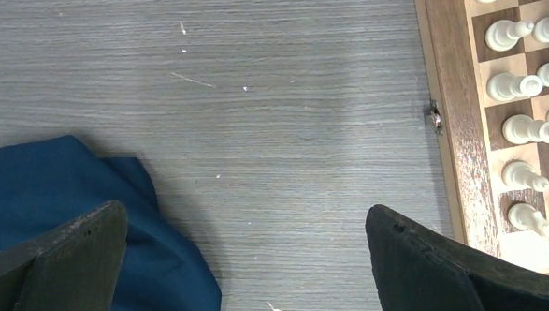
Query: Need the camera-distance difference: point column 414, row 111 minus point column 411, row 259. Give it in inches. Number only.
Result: 8.0
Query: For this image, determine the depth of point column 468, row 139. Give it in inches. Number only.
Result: 11.4
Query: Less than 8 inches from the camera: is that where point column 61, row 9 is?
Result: no
